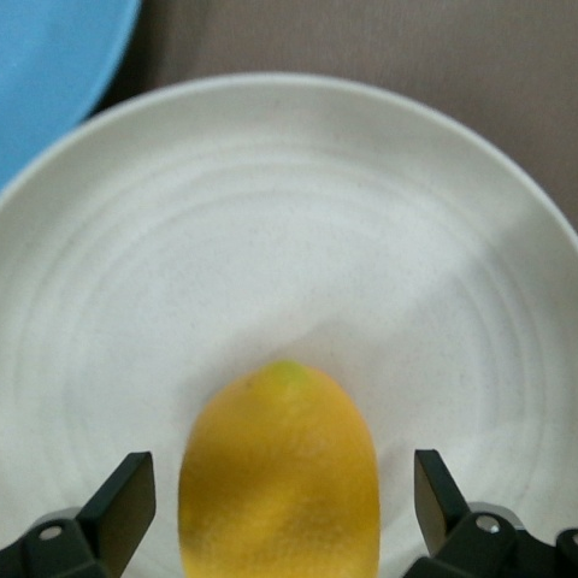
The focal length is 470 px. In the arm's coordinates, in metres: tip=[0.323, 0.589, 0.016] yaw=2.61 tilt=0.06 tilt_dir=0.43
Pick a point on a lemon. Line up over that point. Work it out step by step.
Lemon: at (277, 475)
Spot straight below the gripper: (284, 460)
Error right in the image ≈ 0.002 m
Error up in the image ≈ 0.015 m (as if seen from straight overhead; perspective puts the point's pixel below the landing spot)
Image right, in the arm's axes = (cos(yaw), sin(yaw)) = (cos(2.61), sin(2.61)) = (-0.862, 0.507)
Image up, in the arm's axes = (-sin(yaw), cos(yaw)) = (-0.507, -0.862)
Move = error right * image right + error up * image up = 0.002 * (-0.862, 0.507) + 0.015 * (-0.507, -0.862) = (-0.009, -0.012) m
Target = tip + move = (0.323, 0.589) + (-0.009, -0.012) = (0.314, 0.577) m
Length of the move = sqrt((-0.009)^2 + (-0.012)^2) = 0.015 m
Lined up before the move (within 0.02 m)? 0.015 < 0.02, so yes
